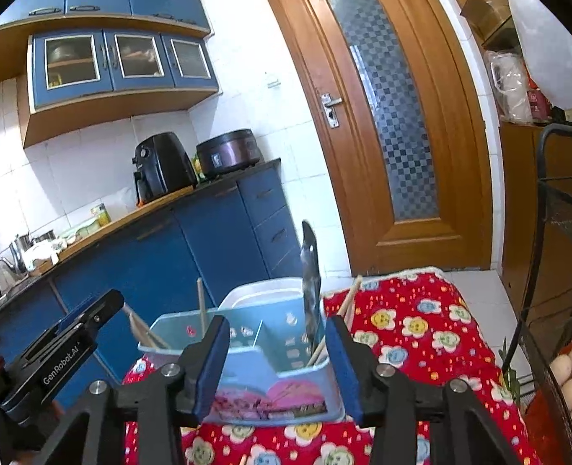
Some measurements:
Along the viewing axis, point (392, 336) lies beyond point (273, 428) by ninety-seven millimetres.
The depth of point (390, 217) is one thousand two hundred eighty-eight millimetres.
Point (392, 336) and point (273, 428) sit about two hundred millimetres from each other.
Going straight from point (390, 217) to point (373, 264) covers three hundred five millimetres.
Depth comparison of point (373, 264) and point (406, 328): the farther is point (373, 264).
